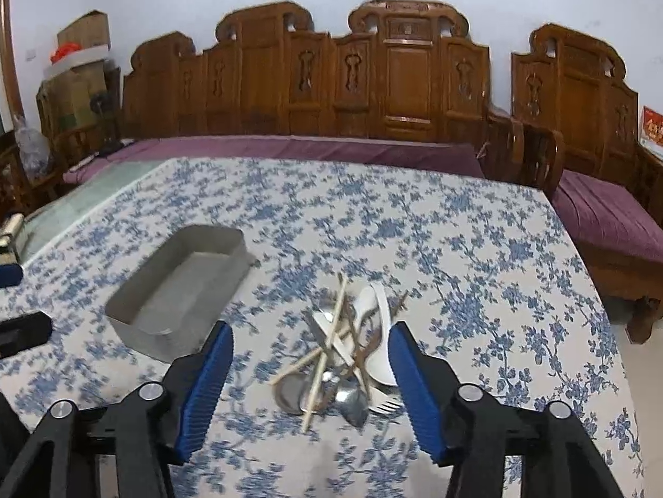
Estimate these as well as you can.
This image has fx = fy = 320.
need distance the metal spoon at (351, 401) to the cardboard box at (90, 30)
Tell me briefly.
About 251.2 cm, straight-line.
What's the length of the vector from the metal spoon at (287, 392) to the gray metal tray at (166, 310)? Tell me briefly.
Approximately 21.3 cm.
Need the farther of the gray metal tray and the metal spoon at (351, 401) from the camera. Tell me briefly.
The gray metal tray is the farther one.
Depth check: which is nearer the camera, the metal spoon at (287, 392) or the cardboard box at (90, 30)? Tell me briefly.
Closer: the metal spoon
